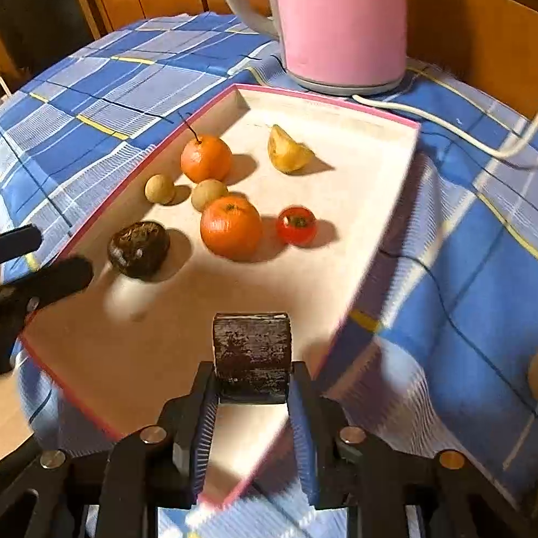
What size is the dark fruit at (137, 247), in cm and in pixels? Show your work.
Actual size ≈ 4.0 cm
Edges: (124, 274), (151, 221)
Size in the image = √((151 - 124)² + (274 - 221)²) = 59 px
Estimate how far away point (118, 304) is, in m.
0.22
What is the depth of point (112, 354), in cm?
19.8
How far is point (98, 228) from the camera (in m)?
0.23
